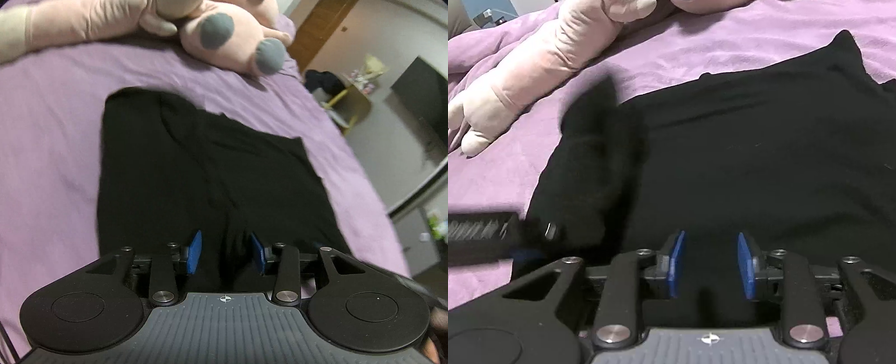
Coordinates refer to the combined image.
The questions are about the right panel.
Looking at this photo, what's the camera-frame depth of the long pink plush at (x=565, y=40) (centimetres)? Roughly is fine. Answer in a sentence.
The range from the camera to the long pink plush at (x=565, y=40) is 61 centimeters.
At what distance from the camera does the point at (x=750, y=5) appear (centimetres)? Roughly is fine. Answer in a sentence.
The depth of the point at (x=750, y=5) is 50 centimeters.
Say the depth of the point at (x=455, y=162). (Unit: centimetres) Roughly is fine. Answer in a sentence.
Measured from the camera, the point at (x=455, y=162) is 70 centimeters away.
